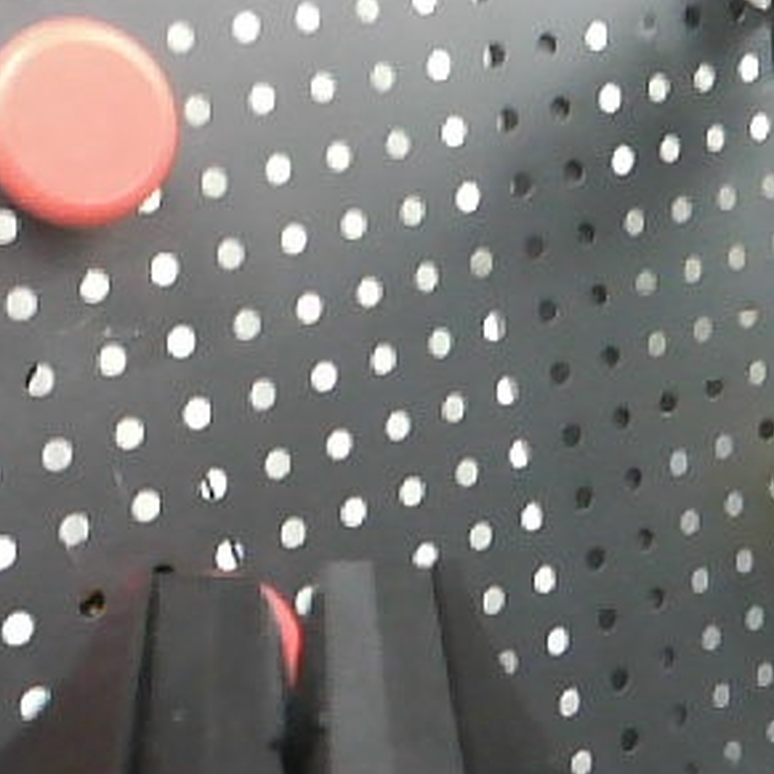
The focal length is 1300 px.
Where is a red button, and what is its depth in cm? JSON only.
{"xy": [73, 102], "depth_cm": 25.2}
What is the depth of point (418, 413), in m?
0.313
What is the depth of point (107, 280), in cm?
28.0
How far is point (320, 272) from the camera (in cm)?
30.1
